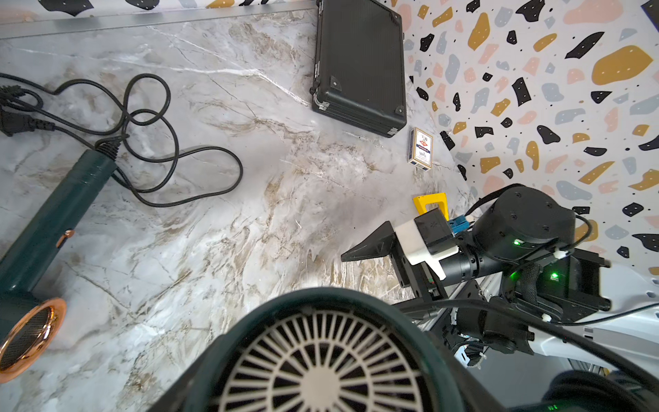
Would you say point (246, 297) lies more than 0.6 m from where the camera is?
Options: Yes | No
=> No
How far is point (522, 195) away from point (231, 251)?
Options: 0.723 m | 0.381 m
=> 0.381 m
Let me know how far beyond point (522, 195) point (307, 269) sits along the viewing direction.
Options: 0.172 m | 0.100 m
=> 0.172 m
